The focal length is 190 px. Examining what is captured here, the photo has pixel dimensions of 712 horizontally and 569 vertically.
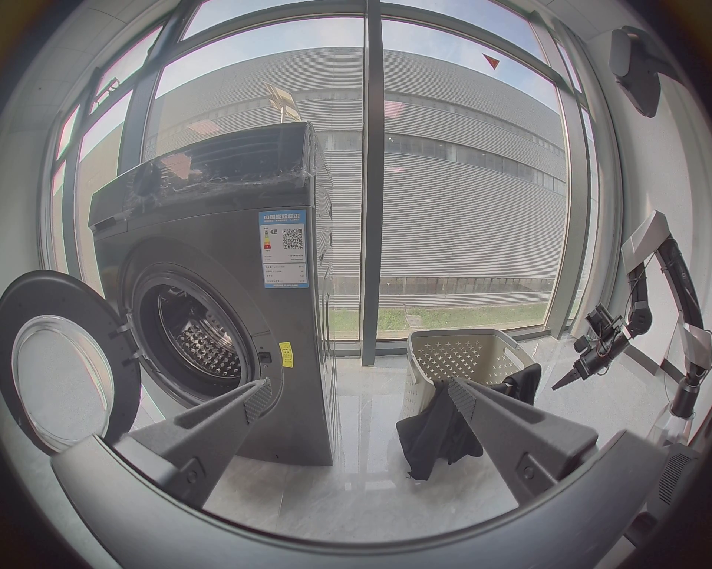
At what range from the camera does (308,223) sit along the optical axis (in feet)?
0.827

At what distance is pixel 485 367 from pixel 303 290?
76.3cm

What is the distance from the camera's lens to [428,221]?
906 mm

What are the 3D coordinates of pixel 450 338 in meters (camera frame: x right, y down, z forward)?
(0.342, 0.194, 0.638)

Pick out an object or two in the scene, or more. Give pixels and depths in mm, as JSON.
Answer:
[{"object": "drum", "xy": [195, 338], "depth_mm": 465}]

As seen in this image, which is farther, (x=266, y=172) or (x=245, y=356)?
(x=245, y=356)

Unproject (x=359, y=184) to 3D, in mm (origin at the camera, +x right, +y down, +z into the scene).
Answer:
(20, -459, 818)

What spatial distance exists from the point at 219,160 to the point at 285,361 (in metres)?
0.340

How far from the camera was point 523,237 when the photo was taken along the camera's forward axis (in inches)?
37.18

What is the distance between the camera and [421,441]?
1.281ft

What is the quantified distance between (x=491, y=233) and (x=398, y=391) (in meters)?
0.978

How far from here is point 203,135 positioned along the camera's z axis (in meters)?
0.708

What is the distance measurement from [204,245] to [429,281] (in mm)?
990

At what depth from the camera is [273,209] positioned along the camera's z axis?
24.0 centimetres

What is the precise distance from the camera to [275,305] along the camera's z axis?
28.3 centimetres

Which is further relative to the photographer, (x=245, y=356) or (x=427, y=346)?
(x=427, y=346)

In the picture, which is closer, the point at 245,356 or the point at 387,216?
the point at 245,356

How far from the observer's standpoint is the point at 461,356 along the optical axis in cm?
65.5
